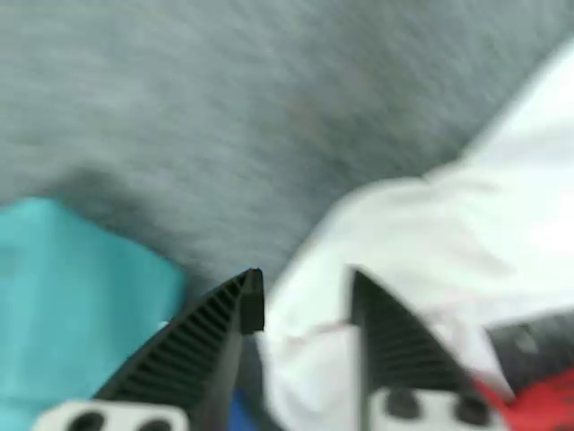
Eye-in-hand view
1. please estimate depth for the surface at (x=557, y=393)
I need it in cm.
18.4 centimetres
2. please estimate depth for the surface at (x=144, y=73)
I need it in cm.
20.7 centimetres
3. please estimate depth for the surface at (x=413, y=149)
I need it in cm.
20.0 centimetres
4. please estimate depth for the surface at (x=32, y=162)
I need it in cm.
20.7 centimetres
